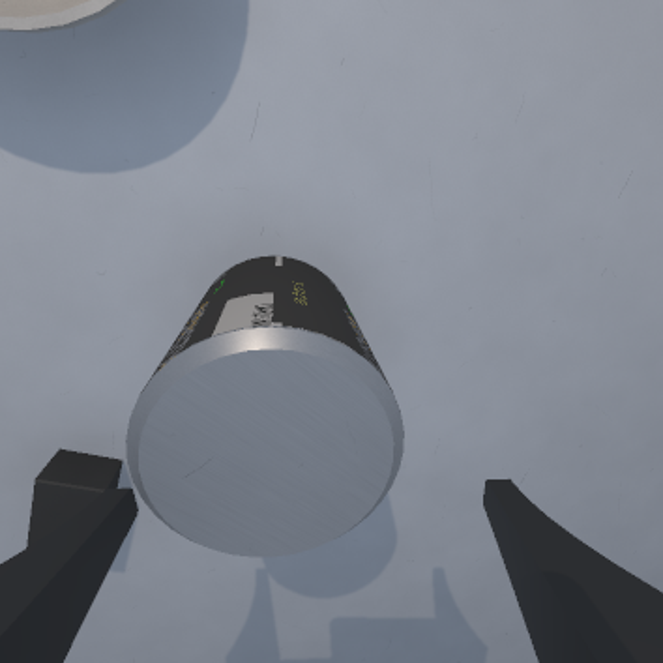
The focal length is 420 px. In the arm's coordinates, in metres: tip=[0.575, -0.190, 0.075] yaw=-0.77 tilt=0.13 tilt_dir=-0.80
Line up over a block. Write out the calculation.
Block: pixel (68, 489)
Spot straight below the gripper: (310, 481)
Gap right in the picture ≈ -0.111 m
Gap up in the picture ≈ -0.058 m
Picture right, in the arm's axes = (cos(yaw), sin(yaw)) = (cos(-0.77), sin(-0.77)) = (0.718, -0.696)
Picture up, in the arm's axes = (-sin(yaw), cos(yaw)) = (0.696, 0.718)
Move = gap right * picture right + gap up * picture up = -0.111 * (0.718, -0.696) + (-0.058) * (0.696, 0.718) = (-0.120, 0.036) m
Target = tip + move = (0.575, -0.190) + (-0.120, 0.036) = (0.455, -0.154) m
Distance to move = sqrt((-0.120)^2 + 0.036^2) = 0.125 m
Lined up already (within 0.02 m)? 0.125 >= 0.02, so no
